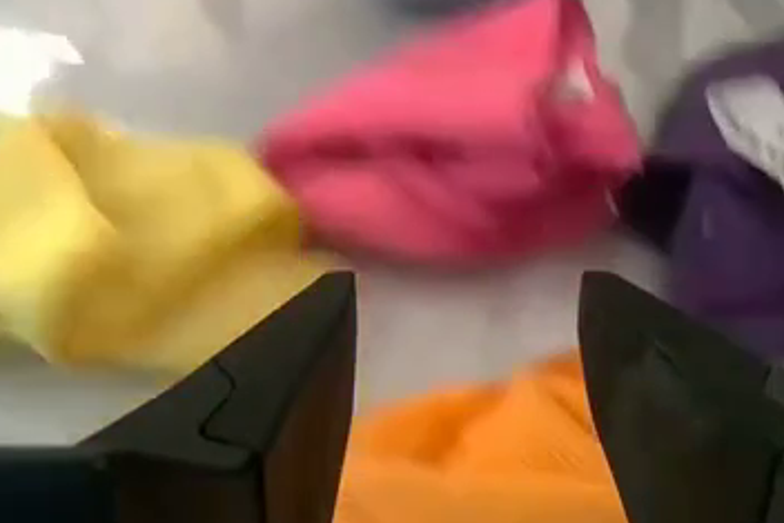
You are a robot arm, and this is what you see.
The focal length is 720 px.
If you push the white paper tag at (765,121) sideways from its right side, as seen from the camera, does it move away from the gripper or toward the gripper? toward the gripper
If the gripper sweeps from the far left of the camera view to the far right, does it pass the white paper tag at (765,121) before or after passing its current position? after
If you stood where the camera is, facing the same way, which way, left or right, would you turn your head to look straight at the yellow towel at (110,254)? left
